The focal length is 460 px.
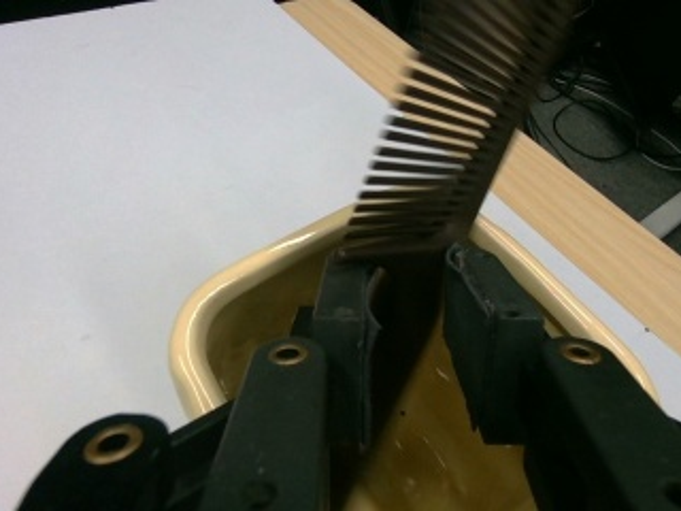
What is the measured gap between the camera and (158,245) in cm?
23.1

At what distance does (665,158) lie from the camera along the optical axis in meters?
1.38

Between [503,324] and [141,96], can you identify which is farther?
[141,96]

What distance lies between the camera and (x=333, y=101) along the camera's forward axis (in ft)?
1.04

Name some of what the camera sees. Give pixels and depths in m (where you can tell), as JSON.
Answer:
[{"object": "cream cup", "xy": [196, 309], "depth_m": 0.092}, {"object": "black comb", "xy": [452, 128]}]

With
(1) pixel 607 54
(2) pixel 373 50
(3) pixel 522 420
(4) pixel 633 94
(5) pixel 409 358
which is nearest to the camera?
(3) pixel 522 420

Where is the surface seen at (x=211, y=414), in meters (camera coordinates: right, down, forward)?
(-0.019, 0.023, 0.070)

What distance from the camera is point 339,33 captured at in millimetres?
377

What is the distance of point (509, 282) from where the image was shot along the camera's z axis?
0.08 meters

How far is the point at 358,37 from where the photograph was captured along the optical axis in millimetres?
377

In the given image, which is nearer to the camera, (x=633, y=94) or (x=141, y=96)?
(x=141, y=96)

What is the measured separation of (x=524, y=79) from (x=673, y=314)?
25.7 centimetres

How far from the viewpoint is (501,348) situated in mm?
71

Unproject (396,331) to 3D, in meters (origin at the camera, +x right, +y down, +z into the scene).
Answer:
(0.012, 0.015, 0.093)

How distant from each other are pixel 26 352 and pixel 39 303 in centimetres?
2.3

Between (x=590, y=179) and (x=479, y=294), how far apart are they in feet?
4.69

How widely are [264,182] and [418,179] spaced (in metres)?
0.19

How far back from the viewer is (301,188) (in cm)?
26.5
